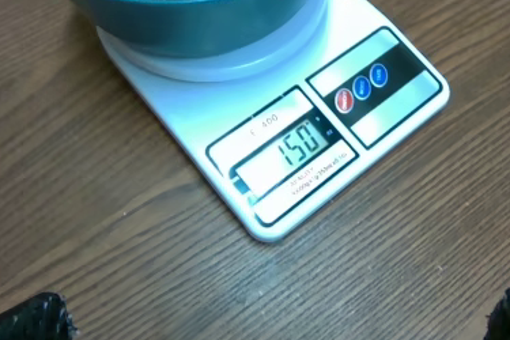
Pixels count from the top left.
> how far left-right is the scale seen at column 289, row 112 relative to the hand
Report lengths in m.
0.002 m to the right
> What is the vertical displacement of the bowl seen at column 185, row 27 from the gripper axis in the gripper's frame? Report lengths in m.
0.040 m up
> Gripper aimed at the display seen at column 301, row 142, within 0.015 m?
nope
> How far is the scale seen at column 289, row 112 from me, looking through this camera? Report lengths in m.
0.252 m
> How deep is the display seen at column 301, row 142 relative to the fingertips, in the gripper's pointing direction? Report lengths in m.
0.157 m
> Lateral offset direction of the bowl seen at column 185, row 27 relative to the TCP: left or right?
left
> Along the line the hand is pointing, how far ahead of the fingertips does the bowl seen at column 185, row 27 lie? Report lengths in m.
0.131 m
